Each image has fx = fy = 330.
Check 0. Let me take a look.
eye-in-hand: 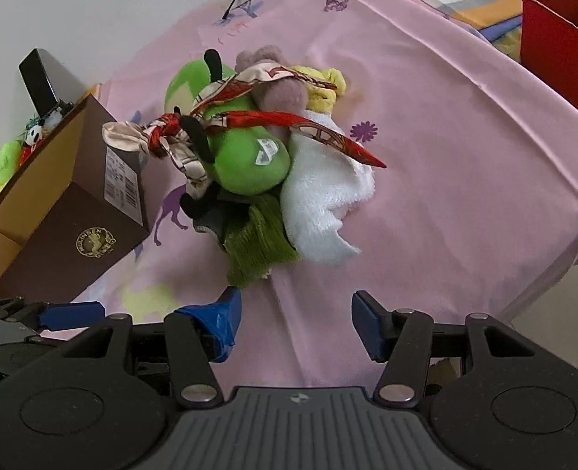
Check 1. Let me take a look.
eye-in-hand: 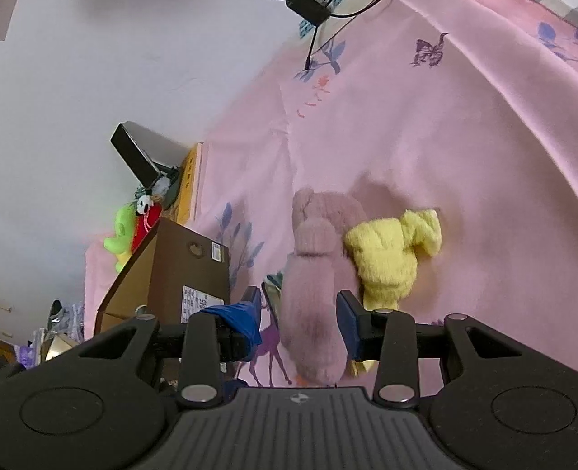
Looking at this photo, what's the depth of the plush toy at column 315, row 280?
20.0 centimetres
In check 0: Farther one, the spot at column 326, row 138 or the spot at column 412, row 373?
the spot at column 326, row 138
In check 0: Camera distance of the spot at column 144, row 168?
41.3 centimetres
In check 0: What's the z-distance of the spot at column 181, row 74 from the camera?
23.5 centimetres
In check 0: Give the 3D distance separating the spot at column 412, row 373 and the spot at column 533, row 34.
48.5 centimetres
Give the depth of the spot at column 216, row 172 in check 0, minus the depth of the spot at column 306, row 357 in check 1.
4.2 centimetres
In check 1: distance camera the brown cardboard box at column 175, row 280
37.8 centimetres
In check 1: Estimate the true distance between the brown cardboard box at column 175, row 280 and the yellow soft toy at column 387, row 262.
25.8 centimetres
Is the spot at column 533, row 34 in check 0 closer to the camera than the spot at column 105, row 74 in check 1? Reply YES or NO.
YES
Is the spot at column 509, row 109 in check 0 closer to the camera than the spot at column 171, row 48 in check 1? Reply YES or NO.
YES
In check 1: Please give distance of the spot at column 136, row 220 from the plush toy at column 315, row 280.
79.7 centimetres
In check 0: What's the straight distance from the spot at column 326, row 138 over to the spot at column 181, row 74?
12.8 centimetres
